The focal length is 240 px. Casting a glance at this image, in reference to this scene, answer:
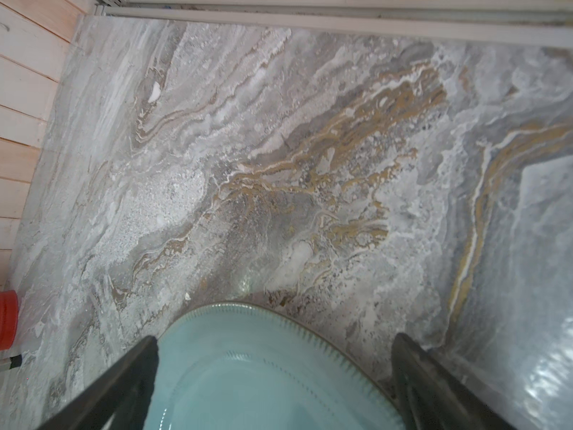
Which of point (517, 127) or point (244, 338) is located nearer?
point (517, 127)

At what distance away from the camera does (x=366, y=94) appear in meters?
0.132

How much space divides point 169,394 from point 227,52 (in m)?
0.246

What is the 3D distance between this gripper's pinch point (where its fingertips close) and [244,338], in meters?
0.049

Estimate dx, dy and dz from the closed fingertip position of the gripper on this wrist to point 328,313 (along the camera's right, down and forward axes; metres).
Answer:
(0.028, 0.000, 0.036)

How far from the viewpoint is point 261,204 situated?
15.9 cm

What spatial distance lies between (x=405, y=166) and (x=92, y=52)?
0.450 m

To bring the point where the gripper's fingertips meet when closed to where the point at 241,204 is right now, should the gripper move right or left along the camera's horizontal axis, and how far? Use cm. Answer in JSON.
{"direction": "left", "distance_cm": 2.6}

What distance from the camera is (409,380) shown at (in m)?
0.086

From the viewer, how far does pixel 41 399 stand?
0.302 m

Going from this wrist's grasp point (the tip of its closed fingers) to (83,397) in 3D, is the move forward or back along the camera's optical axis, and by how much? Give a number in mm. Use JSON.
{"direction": "back", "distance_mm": 37}

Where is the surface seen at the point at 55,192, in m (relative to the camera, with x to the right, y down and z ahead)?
(-0.357, -0.032, 0.349)

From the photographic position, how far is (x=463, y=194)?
0.110 metres

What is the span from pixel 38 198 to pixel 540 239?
0.599m

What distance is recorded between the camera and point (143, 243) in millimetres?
222

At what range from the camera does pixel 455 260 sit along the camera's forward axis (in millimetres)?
109

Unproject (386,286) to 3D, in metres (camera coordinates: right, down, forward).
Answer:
(0.048, 0.033, 0.120)

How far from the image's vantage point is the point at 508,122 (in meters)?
0.105

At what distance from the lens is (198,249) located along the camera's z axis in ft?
0.606

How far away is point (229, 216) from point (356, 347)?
110 millimetres

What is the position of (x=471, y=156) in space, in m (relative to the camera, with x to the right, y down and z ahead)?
(0.080, -0.024, 0.109)

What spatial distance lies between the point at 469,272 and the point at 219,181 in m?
0.156

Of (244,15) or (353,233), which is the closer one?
(353,233)

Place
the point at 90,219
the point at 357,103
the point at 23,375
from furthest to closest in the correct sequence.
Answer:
1. the point at 23,375
2. the point at 90,219
3. the point at 357,103

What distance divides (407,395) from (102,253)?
0.996 feet

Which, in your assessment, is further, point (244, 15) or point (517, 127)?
point (244, 15)

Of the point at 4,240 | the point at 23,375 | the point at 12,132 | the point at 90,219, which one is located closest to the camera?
the point at 90,219
